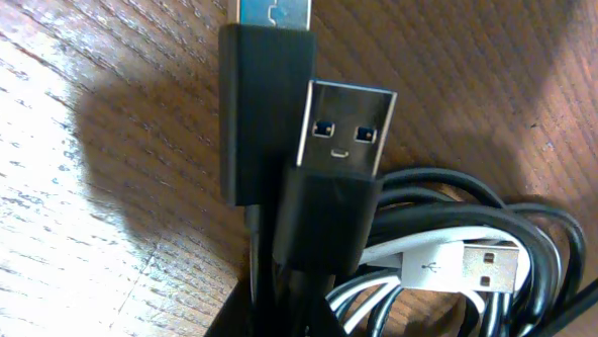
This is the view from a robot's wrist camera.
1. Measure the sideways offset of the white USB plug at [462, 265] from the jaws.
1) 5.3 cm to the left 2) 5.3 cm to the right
2) 5.3 cm to the right
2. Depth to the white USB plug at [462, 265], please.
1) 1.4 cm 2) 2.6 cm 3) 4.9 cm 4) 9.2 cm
4) 9.2 cm
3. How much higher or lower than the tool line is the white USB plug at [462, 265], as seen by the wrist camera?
1.1 cm up.
